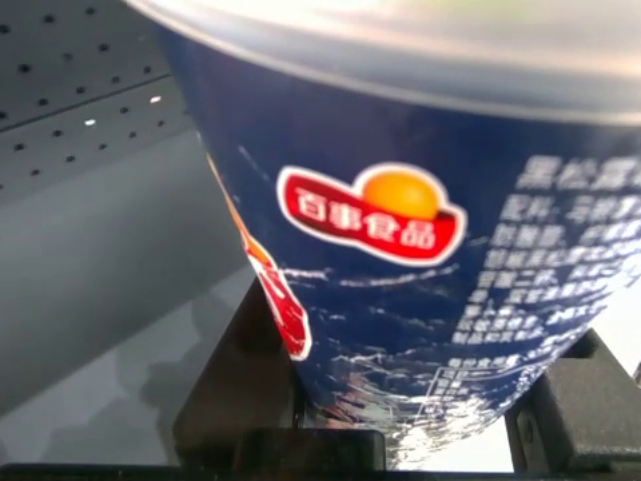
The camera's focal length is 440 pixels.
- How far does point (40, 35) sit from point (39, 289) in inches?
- Around 6.2 in.
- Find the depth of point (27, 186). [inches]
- I'd estimate 12.8 in.
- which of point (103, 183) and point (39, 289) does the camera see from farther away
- Point (103, 183) is the more distant one.
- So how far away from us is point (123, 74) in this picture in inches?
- Approximately 13.2 in.
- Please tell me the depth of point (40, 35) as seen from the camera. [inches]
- Somewhere near 11.4 in.
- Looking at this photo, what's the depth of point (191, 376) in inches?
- 10.0 in, roughly.
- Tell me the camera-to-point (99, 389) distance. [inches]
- Around 9.5 in.
